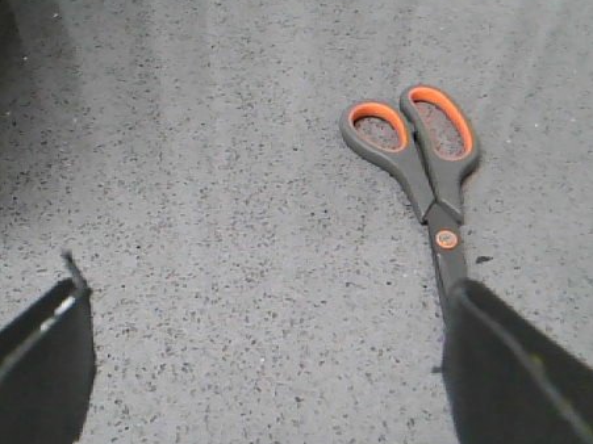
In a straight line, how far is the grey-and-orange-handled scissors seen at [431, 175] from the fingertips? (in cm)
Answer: 25.6 cm.
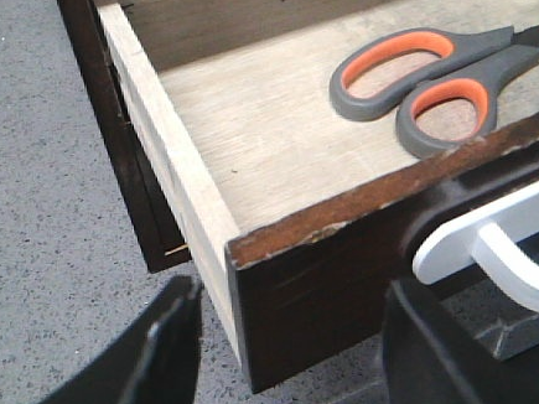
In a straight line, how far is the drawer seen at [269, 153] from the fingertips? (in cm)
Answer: 16.8 cm.
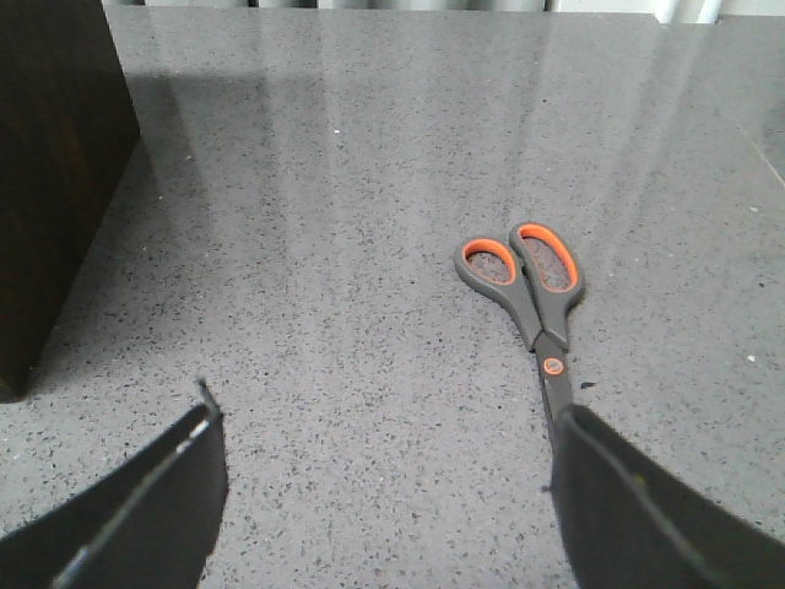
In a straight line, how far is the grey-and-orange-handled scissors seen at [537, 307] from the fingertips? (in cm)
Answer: 25.6 cm.
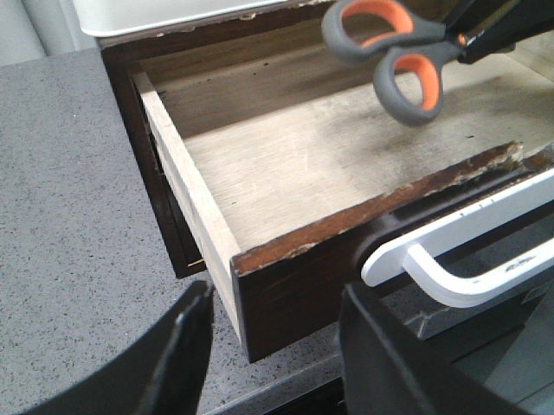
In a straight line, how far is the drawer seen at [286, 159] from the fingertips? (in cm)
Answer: 19.4 cm.
